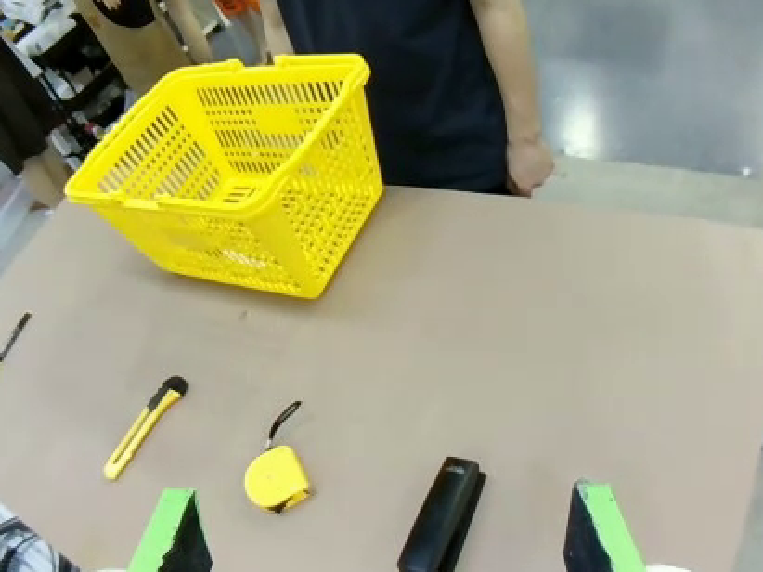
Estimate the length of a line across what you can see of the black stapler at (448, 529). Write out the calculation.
Actual size ~ 4.3 cm
Endpoints: (417, 518), (466, 536)
Size in the image = sqrt((466 - 417)**2 + (536 - 518)**2) = 52 px
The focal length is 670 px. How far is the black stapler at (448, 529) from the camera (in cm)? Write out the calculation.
Depth = focal length * actual size / size in the image = 670 * 4.3 / 52 = 55.4 cm
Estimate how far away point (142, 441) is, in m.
0.73
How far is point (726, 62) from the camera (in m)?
2.26
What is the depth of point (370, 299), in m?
0.76
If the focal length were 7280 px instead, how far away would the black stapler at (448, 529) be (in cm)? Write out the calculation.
Depth = focal length * actual size / size in the image = 7280 * 4.3 / 52 = 602.0 cm
